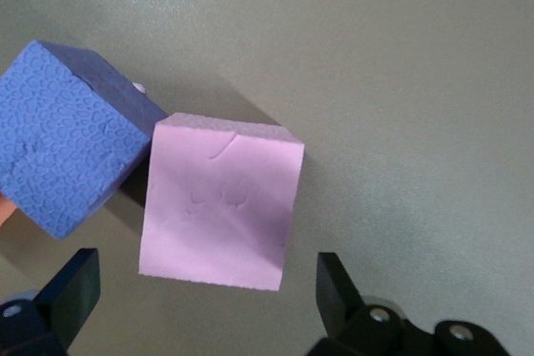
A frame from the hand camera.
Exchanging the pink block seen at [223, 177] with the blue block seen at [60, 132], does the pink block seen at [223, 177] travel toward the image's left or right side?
left
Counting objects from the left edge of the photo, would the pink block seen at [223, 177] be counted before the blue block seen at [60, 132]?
no
